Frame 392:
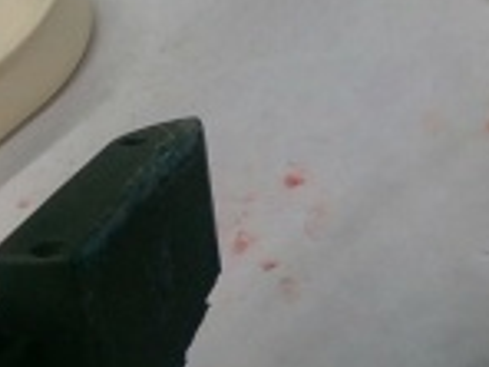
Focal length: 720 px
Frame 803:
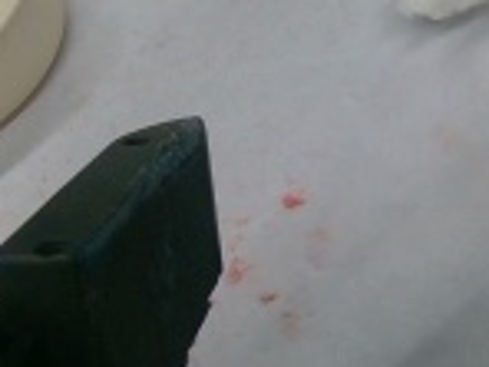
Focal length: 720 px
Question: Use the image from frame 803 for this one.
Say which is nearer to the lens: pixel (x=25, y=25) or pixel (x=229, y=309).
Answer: pixel (x=229, y=309)

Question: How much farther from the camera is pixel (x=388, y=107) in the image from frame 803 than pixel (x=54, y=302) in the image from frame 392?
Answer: 7.2 centimeters

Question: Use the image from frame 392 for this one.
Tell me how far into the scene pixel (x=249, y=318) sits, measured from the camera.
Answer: around 14.7 centimeters

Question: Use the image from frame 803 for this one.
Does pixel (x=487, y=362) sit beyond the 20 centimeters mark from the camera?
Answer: no

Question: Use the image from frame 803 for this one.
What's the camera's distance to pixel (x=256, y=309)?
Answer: around 13.8 centimeters

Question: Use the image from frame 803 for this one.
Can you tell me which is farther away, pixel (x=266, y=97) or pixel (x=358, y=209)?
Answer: pixel (x=266, y=97)

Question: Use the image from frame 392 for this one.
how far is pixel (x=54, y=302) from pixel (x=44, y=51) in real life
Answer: around 13.5 centimeters

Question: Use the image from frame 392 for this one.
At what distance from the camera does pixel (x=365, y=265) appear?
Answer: around 14.2 centimeters

